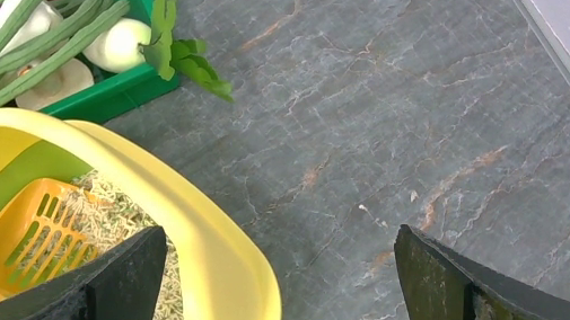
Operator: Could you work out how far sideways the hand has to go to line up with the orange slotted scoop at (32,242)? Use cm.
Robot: left by 19.3
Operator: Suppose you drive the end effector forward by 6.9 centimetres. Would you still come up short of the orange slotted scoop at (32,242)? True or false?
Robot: true
